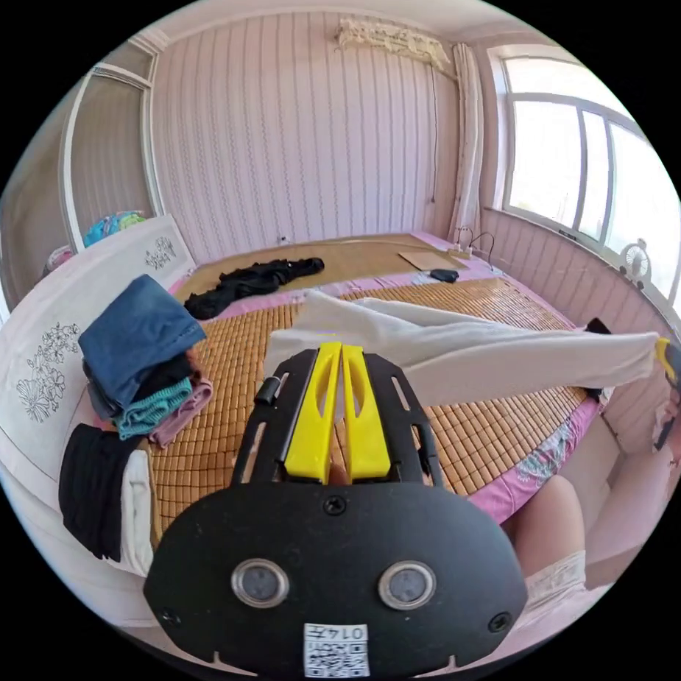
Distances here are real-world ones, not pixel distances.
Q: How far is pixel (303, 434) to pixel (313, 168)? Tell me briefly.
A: Close to 1.83 metres.
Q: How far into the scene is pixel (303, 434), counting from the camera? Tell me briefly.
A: I'd say 0.07 metres.
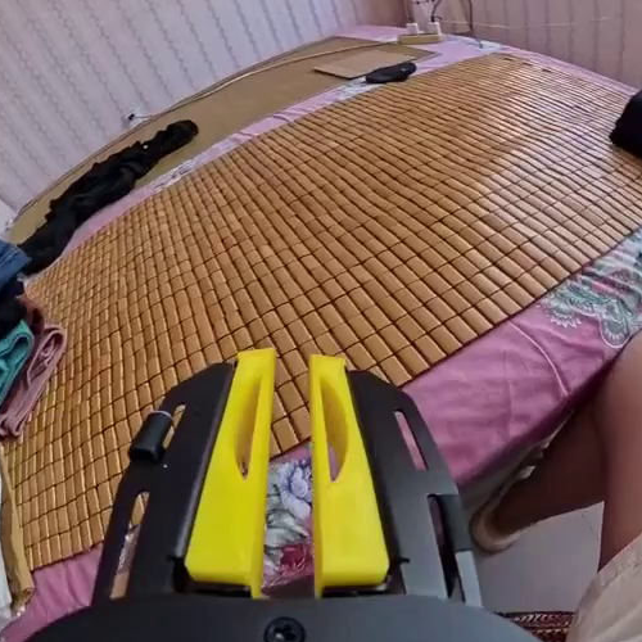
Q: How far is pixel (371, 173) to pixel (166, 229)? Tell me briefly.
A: Close to 0.42 metres.
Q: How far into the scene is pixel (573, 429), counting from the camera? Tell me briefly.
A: I'd say 0.42 metres.
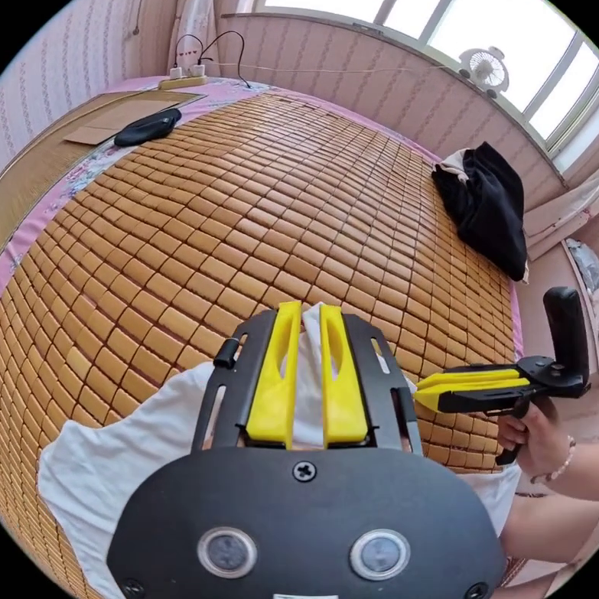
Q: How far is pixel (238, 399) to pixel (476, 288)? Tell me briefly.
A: Close to 0.38 metres.
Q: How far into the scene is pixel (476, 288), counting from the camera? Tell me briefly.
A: I'd say 0.28 metres.
